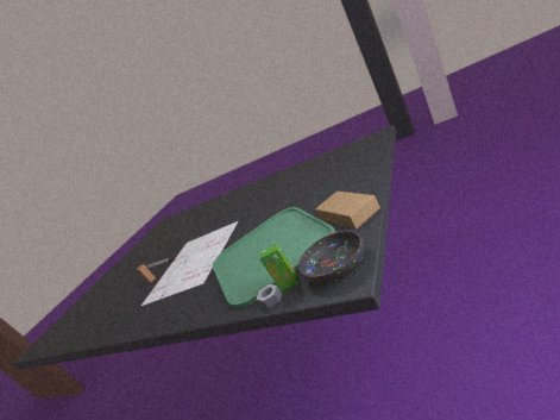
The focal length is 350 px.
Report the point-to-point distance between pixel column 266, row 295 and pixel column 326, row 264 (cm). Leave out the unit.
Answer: 13
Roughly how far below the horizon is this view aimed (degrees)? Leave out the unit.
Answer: 20
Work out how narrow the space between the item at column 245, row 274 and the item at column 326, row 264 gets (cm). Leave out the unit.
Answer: 1
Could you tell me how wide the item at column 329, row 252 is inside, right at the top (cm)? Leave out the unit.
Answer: 12
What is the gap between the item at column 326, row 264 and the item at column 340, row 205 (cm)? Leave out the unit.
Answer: 5
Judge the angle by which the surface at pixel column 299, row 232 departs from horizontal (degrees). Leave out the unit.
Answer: 0
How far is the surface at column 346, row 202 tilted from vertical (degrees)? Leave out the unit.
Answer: 90
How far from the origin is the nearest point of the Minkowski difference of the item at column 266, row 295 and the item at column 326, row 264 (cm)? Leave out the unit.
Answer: 5
